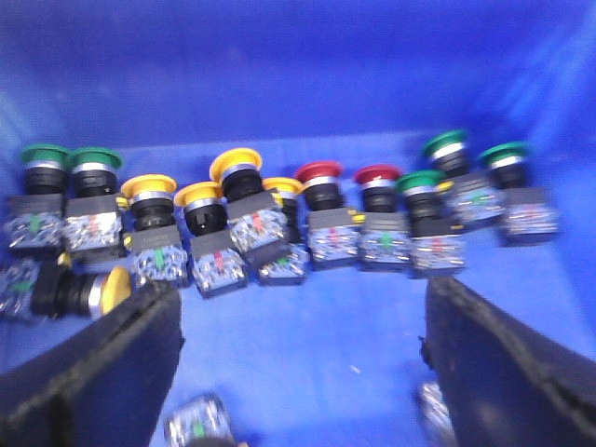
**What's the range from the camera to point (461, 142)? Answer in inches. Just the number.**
14.5

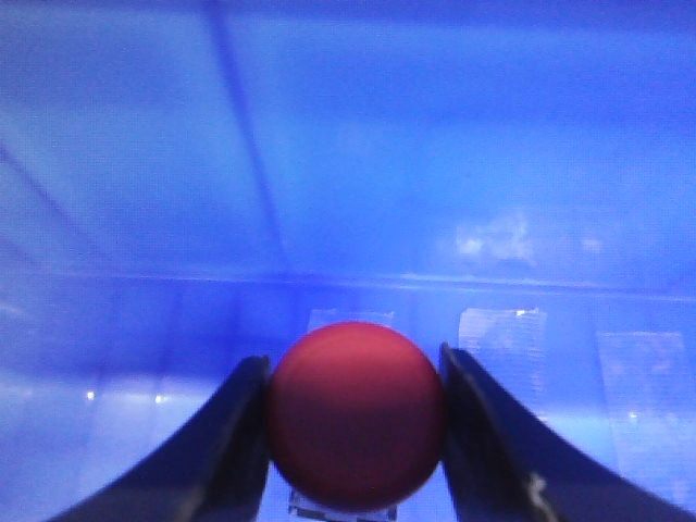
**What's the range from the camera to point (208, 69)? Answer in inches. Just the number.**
4.0

